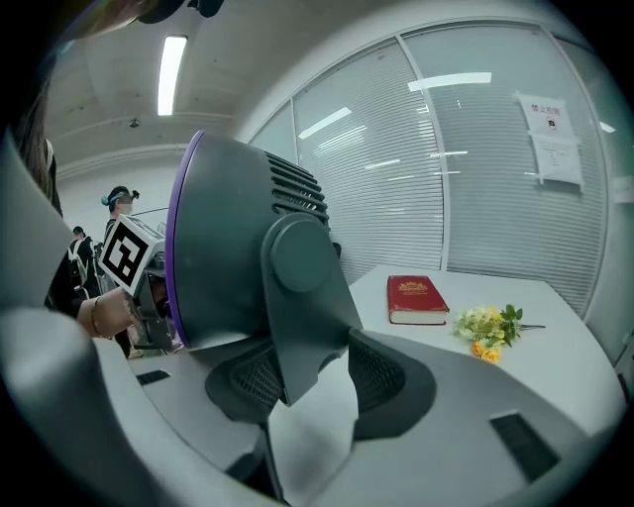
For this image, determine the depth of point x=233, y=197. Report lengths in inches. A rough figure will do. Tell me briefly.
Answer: The camera is 3 inches from point x=233, y=197.
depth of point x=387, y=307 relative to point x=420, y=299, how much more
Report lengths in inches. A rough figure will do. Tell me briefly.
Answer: That's about 3 inches.
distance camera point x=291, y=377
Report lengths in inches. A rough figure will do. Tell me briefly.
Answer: About 3 inches from the camera.
